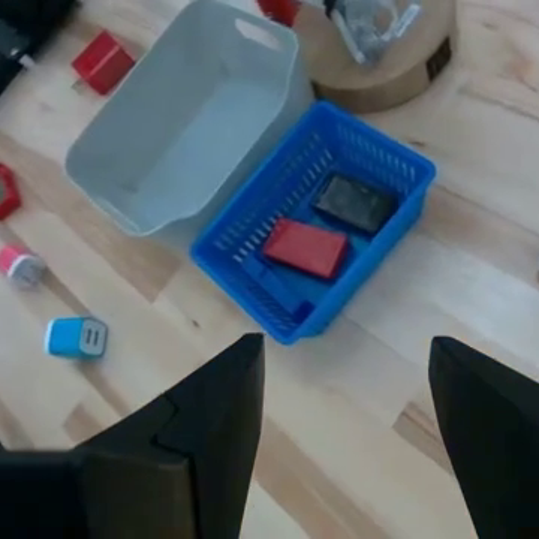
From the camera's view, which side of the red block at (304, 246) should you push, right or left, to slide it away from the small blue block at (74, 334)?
Left.
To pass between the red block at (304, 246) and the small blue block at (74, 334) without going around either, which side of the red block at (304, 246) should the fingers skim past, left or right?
Left.
